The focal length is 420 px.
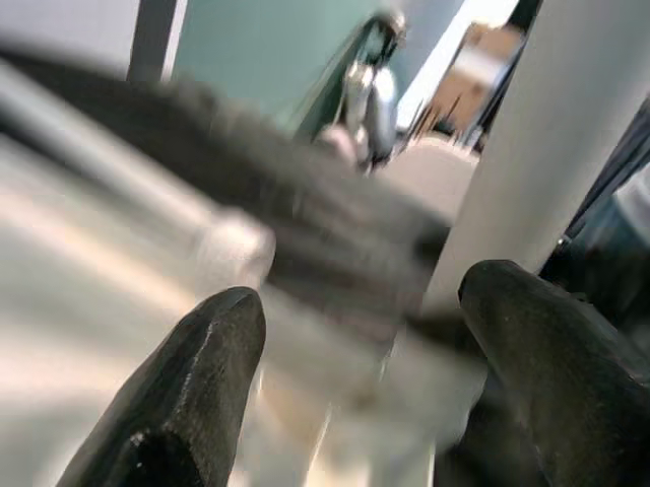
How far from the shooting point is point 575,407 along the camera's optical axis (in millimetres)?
64

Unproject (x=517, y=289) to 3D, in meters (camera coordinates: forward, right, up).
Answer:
(0.084, 0.038, -0.009)

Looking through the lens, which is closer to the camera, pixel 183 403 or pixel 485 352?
pixel 183 403

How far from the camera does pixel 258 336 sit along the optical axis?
9.7 centimetres

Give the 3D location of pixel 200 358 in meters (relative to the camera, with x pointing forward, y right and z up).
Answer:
(0.066, -0.021, -0.018)

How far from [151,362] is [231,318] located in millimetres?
16

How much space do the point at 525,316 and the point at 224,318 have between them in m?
0.06

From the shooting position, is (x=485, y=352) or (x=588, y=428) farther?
(x=485, y=352)

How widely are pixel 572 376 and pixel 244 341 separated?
0.194 feet

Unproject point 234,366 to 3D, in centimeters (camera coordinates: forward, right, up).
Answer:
(7.9, -1.8, -2.3)

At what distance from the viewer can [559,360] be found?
2.70 inches

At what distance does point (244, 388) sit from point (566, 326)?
2.46 inches

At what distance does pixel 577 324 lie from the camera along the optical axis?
68 millimetres

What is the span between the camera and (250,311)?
91mm

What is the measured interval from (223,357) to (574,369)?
0.189ft

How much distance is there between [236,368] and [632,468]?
0.06 m

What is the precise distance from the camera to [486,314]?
91mm

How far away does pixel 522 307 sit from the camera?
0.08 metres

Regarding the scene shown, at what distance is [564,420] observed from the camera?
66 mm

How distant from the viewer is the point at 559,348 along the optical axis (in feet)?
0.23
